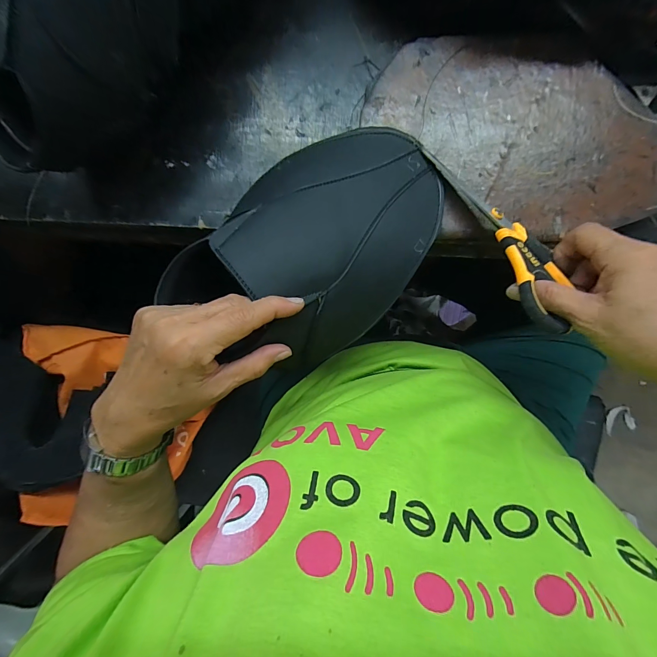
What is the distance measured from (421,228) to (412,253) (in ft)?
0.08

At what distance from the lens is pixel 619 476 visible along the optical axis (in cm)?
102.1

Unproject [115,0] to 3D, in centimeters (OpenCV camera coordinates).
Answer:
(-13.7, -21.1, 21.2)

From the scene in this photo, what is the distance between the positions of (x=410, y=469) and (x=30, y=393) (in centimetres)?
55.6

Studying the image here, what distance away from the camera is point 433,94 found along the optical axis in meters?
0.29

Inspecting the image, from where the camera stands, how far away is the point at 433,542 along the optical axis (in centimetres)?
18.1

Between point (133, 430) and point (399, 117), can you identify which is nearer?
point (133, 430)

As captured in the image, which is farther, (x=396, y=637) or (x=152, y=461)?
(x=152, y=461)

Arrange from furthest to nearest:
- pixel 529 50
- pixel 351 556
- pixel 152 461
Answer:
pixel 529 50 → pixel 152 461 → pixel 351 556

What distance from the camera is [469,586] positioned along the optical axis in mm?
160

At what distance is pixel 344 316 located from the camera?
27.7 cm

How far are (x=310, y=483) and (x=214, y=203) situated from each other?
26.9 cm

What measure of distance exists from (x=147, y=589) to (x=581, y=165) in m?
0.45

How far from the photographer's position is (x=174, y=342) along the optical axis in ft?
0.65

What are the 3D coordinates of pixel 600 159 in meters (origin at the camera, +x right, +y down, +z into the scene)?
(0.242, -0.150, 0.293)

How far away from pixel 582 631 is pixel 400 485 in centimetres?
9.3

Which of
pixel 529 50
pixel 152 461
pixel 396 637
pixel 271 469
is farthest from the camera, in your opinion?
pixel 529 50

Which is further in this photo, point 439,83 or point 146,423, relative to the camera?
point 439,83

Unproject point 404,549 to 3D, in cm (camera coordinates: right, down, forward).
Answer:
(4.1, 11.9, 17.7)

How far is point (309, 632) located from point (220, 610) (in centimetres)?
4.3

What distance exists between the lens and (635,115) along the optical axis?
0.29 m

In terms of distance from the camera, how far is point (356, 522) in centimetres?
17.8

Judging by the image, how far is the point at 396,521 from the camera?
7.33 inches
